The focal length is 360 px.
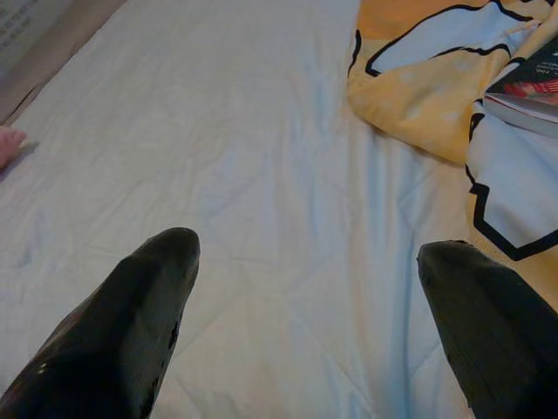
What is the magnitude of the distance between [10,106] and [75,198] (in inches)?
21.53

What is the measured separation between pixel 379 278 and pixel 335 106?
18.3 centimetres

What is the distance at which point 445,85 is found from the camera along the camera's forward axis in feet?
0.880

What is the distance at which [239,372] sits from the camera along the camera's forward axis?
244 millimetres

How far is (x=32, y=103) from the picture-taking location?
82.7 cm

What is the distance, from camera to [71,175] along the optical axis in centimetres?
51.2

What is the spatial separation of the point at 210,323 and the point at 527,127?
0.833 ft

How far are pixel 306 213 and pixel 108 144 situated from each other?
0.377 m

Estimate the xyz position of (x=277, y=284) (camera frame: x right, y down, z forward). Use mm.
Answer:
(-4, 56, 262)

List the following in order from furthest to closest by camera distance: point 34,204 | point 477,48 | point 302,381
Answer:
point 34,204 > point 477,48 > point 302,381

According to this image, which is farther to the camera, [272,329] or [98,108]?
[98,108]

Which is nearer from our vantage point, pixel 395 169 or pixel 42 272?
pixel 395 169

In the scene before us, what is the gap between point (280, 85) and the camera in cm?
41.1

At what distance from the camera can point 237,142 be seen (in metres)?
0.382

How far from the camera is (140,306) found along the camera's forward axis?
0.064 meters

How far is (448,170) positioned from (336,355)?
0.479ft

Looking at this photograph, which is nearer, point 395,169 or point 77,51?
point 395,169

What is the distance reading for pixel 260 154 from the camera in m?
0.354

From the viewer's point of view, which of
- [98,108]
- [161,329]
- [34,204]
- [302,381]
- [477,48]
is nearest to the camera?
[161,329]

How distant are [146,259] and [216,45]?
0.566 m

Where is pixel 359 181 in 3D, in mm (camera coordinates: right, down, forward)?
(61, -22, 279)

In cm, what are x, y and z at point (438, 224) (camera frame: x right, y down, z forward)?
(10.1, 1.0, 22.9)

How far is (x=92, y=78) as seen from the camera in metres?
0.761
